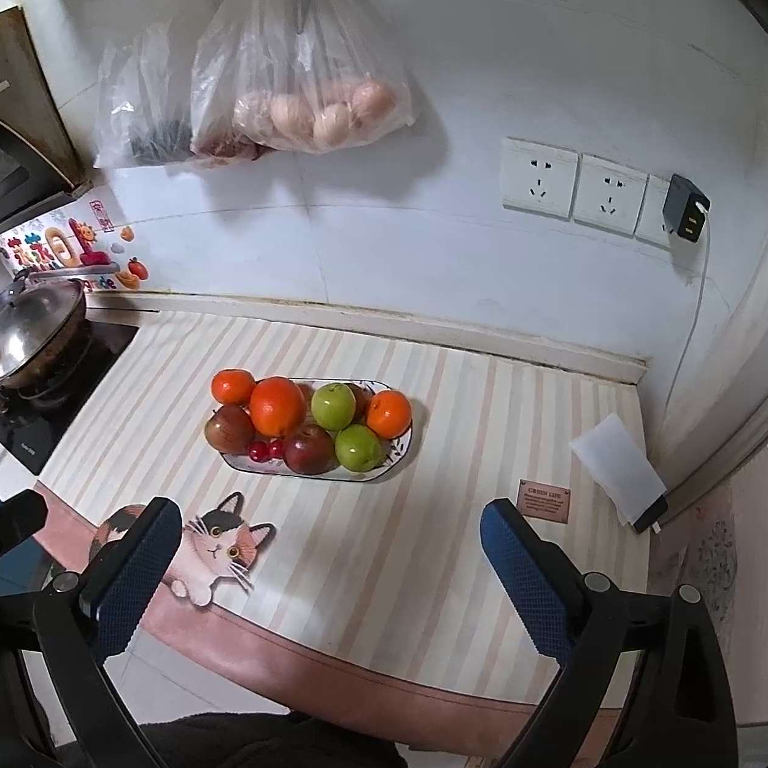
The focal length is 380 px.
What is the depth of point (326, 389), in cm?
45.4
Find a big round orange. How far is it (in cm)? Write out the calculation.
Location: (279, 408)
Edges: (278, 377), (278, 437)
Size in the image = 437 - 377 = 60 px
Actual size ~ 8.0 cm
Depth = focal length * actual size / size in the image = 380 * 8.0 / 60 = 50.7 cm
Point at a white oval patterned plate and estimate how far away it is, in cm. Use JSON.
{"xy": [395, 450], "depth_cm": 48.1}
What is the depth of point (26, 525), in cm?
11.7
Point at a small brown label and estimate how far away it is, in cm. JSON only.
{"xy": [548, 503], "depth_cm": 41.2}
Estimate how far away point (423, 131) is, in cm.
34.8
